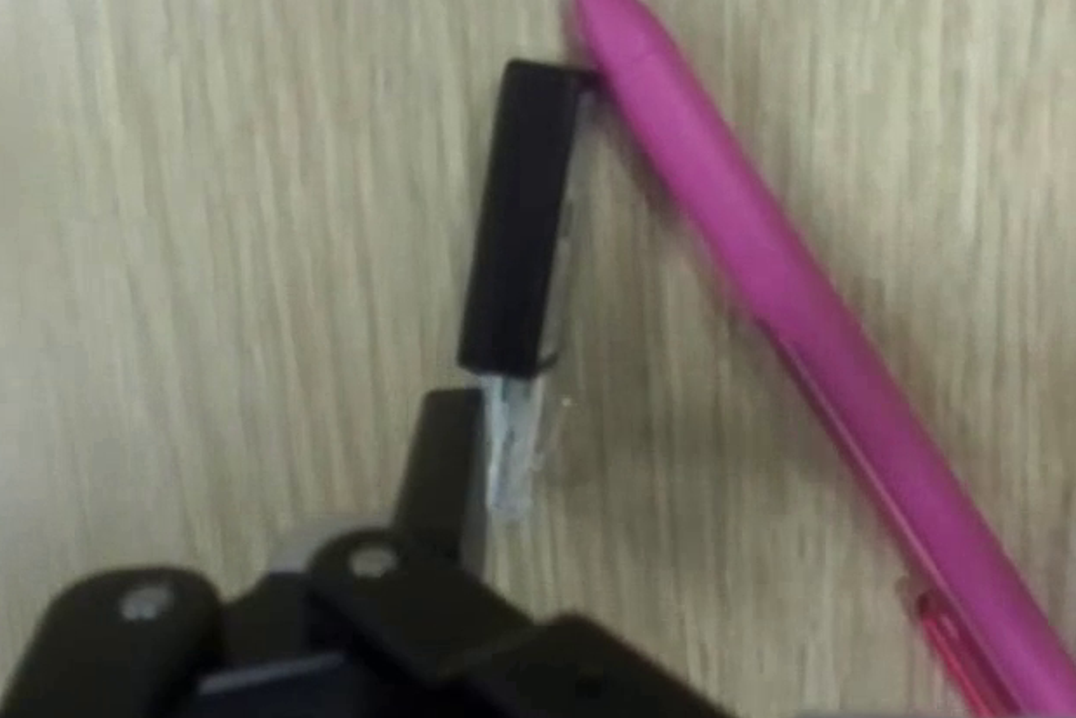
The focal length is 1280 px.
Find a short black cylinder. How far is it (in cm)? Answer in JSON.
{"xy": [520, 218], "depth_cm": 15.1}
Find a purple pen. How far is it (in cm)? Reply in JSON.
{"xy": [805, 322], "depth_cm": 15.2}
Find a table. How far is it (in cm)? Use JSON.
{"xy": [11, 348], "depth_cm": 18.4}
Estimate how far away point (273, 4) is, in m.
0.17
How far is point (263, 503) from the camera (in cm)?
18.0
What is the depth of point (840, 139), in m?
0.16
